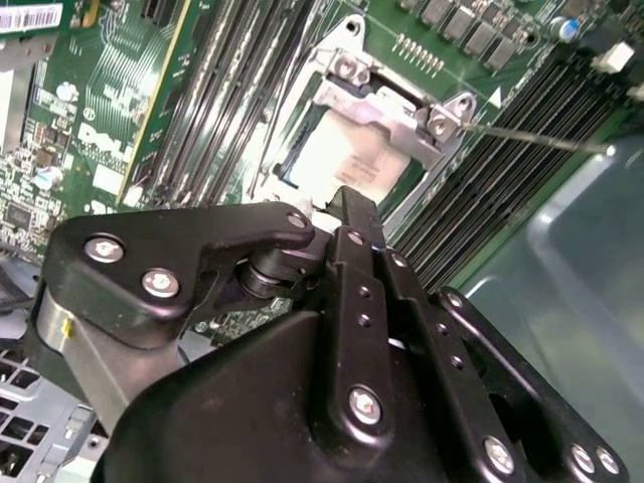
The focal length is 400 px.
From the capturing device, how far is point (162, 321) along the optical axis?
0.220ft

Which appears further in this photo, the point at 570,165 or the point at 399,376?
the point at 570,165

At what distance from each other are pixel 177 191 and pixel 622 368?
187mm

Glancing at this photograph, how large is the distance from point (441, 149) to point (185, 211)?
12.3cm

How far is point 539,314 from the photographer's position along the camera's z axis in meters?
0.166

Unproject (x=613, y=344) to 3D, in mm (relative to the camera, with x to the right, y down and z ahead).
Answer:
(99, 36, 134)

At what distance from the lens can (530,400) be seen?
9.1cm

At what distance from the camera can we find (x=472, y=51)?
0.153 m

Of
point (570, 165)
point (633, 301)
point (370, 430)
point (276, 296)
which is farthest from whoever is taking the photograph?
point (570, 165)

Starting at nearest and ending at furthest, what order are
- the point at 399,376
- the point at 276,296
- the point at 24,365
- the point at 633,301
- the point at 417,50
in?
the point at 399,376
the point at 276,296
the point at 633,301
the point at 417,50
the point at 24,365

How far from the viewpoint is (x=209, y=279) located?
0.096 m

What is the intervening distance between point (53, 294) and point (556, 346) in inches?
6.43

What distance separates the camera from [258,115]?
0.171 metres

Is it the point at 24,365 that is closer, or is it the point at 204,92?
the point at 204,92

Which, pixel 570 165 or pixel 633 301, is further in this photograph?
pixel 570 165

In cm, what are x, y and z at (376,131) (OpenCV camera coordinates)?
(2.4, -4.5, 16.7)

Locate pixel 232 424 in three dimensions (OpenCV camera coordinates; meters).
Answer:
(-0.013, 0.027, 0.058)

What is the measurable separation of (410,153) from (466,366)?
0.337 ft

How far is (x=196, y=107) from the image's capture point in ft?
0.554

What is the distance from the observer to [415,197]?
18.8 cm

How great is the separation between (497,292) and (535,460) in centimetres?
12.1

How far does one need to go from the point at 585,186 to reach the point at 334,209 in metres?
0.119

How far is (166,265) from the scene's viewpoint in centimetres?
7.5
